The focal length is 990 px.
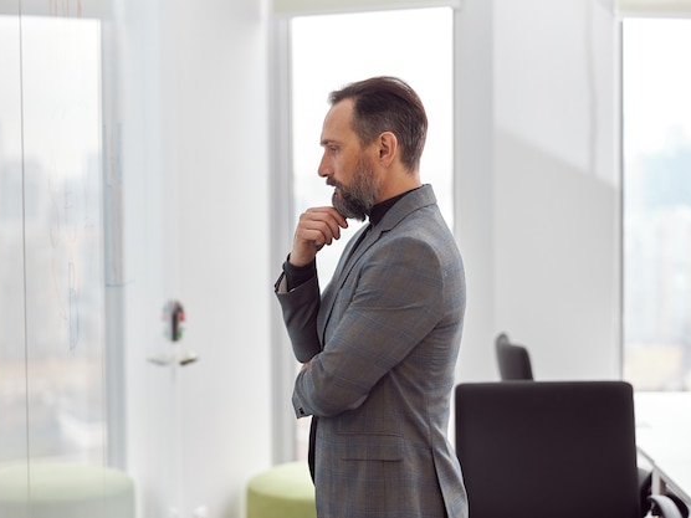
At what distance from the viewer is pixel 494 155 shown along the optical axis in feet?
13.9

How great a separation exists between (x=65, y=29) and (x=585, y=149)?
256 centimetres

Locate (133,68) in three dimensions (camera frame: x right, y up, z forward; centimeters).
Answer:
(-66, 59, 305)

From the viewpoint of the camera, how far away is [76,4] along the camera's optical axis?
243 centimetres

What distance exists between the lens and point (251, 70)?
164 inches

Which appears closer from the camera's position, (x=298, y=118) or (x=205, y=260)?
(x=205, y=260)

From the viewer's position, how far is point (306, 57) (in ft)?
14.9

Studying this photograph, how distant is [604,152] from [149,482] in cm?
235

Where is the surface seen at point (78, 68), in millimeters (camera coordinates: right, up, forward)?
(-669, 477, 2464)

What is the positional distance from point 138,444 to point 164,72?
47.6 inches

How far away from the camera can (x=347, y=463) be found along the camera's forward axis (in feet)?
6.04

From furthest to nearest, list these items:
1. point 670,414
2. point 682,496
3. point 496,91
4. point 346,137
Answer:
point 496,91 → point 670,414 → point 682,496 → point 346,137

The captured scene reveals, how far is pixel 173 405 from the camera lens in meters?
3.42

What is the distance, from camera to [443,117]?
442 cm

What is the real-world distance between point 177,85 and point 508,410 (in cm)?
163

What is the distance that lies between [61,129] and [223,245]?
1591 mm

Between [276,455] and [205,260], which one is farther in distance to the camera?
[276,455]

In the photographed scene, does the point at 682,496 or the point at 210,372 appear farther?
the point at 210,372

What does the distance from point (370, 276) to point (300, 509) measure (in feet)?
6.67

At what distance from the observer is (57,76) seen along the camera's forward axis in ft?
7.33

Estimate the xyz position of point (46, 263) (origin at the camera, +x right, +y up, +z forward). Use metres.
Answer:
(-0.64, -0.01, 2.10)

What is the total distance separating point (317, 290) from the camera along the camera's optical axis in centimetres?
202

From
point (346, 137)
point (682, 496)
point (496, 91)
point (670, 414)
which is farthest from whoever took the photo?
point (496, 91)
